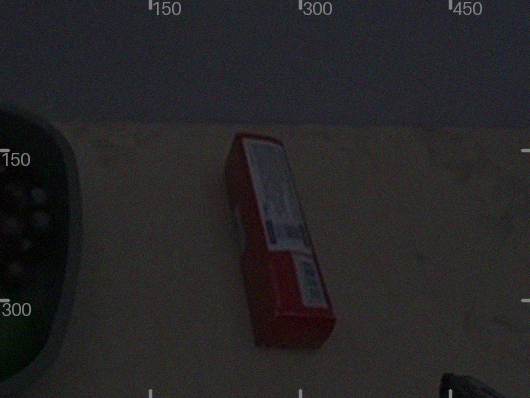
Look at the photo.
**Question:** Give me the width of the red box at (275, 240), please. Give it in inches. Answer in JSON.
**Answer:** {"estimate_in": 2.1}

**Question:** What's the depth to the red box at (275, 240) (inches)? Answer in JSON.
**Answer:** {"estimate_in": 23.3}

